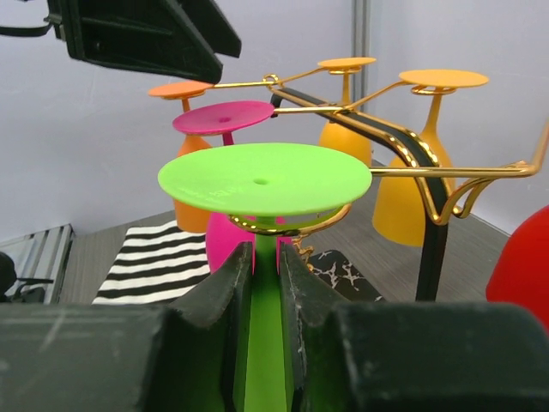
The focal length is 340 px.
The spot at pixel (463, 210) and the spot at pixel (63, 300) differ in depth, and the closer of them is the spot at pixel (463, 210).
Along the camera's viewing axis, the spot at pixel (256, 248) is 127 mm out.
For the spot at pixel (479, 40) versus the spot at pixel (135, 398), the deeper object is the spot at pixel (479, 40).
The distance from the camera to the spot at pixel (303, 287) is 92 mm.
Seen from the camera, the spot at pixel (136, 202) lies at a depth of 762 mm.
